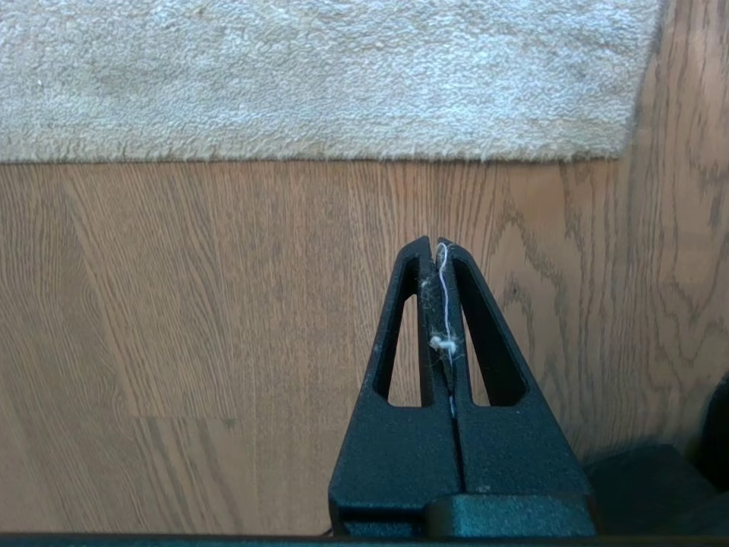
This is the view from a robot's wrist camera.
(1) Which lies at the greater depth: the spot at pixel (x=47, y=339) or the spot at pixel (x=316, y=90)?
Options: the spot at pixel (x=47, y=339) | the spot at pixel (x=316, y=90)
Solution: the spot at pixel (x=47, y=339)
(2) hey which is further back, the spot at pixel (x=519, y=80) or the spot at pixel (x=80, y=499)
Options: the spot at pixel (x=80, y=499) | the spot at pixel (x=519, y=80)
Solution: the spot at pixel (x=80, y=499)
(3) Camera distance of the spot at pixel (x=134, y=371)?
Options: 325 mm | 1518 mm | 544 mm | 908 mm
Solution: 544 mm
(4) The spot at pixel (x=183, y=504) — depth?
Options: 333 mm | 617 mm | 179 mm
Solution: 617 mm
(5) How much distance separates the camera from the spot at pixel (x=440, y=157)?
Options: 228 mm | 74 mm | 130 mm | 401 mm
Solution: 401 mm
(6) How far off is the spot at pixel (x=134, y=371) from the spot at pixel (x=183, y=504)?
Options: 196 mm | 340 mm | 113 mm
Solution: 196 mm
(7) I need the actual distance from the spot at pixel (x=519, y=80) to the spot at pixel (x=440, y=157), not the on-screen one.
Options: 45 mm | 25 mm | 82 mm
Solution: 82 mm
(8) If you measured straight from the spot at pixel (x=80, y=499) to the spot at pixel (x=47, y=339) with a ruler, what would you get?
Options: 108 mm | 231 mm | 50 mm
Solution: 231 mm
